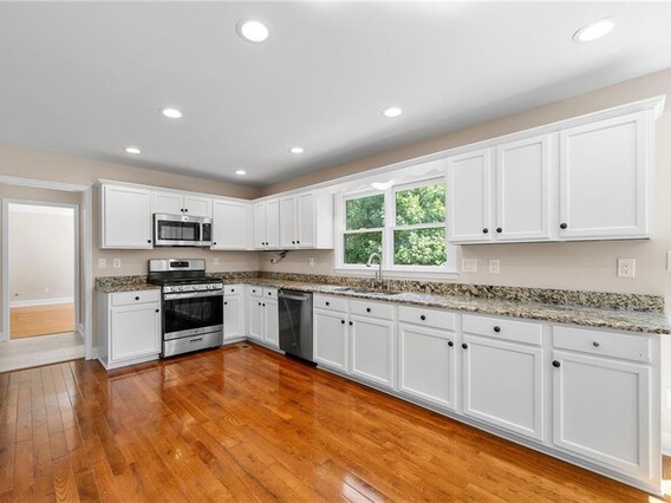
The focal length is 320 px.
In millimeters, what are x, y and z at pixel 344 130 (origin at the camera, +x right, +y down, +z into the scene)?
(78, -1213, 3165)

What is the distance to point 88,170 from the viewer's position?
386 centimetres

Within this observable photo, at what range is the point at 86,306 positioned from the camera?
381cm

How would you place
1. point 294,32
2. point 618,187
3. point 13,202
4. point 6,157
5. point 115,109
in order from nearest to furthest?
point 294,32 < point 618,187 < point 115,109 < point 6,157 < point 13,202

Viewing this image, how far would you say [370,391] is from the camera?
3.05 metres

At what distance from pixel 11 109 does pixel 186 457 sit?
311 centimetres

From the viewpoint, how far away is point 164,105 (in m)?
2.52

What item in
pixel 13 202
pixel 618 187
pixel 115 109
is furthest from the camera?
pixel 13 202

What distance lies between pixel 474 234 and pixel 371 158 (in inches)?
70.0

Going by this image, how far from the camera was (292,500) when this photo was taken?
1.68 meters

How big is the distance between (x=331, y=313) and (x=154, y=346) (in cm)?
230

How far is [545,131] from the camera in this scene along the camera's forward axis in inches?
92.4

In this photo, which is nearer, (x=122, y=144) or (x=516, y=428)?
(x=516, y=428)

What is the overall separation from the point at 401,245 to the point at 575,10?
7.83 ft

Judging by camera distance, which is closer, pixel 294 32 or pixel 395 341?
pixel 294 32

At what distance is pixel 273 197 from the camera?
4.72 meters

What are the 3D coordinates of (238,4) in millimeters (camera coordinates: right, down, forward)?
(-478, -1204, 1509)

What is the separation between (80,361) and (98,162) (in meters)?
2.54

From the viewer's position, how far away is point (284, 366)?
3.66 m

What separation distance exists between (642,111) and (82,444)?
13.9ft

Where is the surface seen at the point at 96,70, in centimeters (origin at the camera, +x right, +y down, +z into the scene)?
(-159, -120, 200)

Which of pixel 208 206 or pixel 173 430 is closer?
pixel 173 430

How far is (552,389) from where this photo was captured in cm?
208
